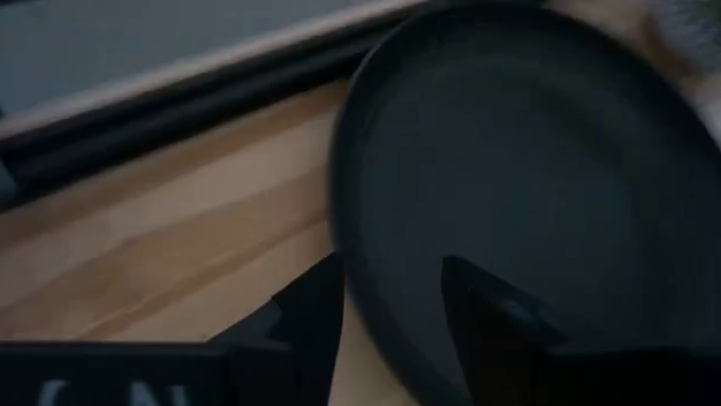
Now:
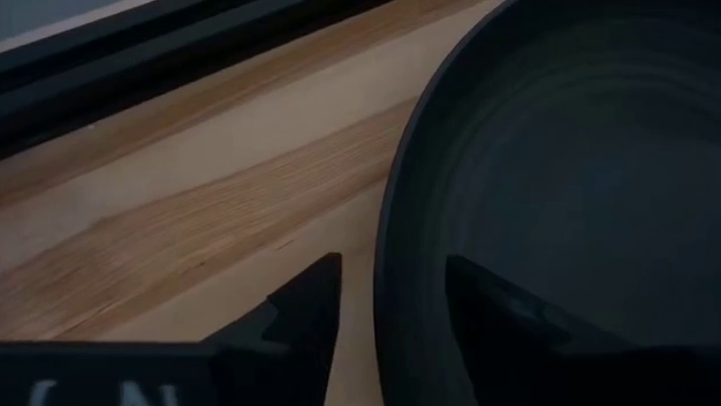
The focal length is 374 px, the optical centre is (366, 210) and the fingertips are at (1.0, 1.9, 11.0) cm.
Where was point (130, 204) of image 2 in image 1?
[148, 229]
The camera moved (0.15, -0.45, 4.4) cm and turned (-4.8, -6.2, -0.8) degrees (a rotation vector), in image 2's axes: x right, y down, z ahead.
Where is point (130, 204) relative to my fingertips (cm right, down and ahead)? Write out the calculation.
In image 1: (148, 229)
Lens distortion: small
Corrected for the turn = (148, 229) rotated by (4.8, 6.2, 0.8) degrees = (199, 195)
Disparity in x = 199 - 130 = 69 px
Pixels from centre = 199 - 366 = -167 px
Depth = (focal length * move right - pixels from centre * move ahead) / disparity = (374 * 0.15 - (-167) * 4.4) / 69 = (56.1 - (-734.8)) / 69 = 790.9 / 69 = 11.5 cm
Right of the camera = (x - centre x) * depth / focal length = (130 - 366) * 11.5 / 374 = -7.3 cm
Down from the camera = (y - centre y) * depth / focal length = (204 - 210) * 11.5 / 374 = -0.2 cm
Offset = (right, down, depth) - fingertips = (-7.3, -0.2, 11.5) - (1.0, 1.9, 11.0) = (-8.3, -2.1, 0.5) cm
If I closed now, would that point be between the fingertips? no
